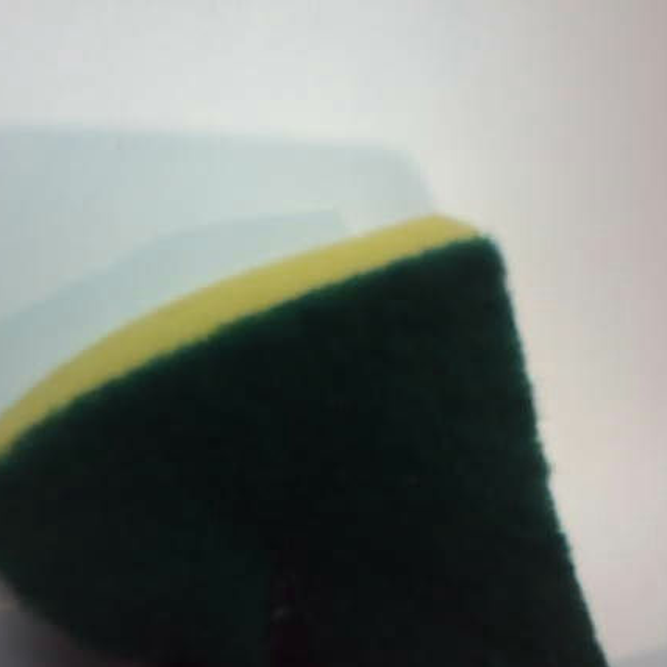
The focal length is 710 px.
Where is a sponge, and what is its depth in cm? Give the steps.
Position in the image: (302, 445)
Edges: (18, 592), (541, 451)
Apparent size = sqrt((541 - 18)^2 + (592 - 451)^2) = 542 px
True size ≈ 6.4 cm
Depth = focal length * true size / apparent size = 710 * 6.4 / 542 = 8.4 cm
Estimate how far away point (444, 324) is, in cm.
8.4
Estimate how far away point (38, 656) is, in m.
0.09
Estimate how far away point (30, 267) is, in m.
0.09
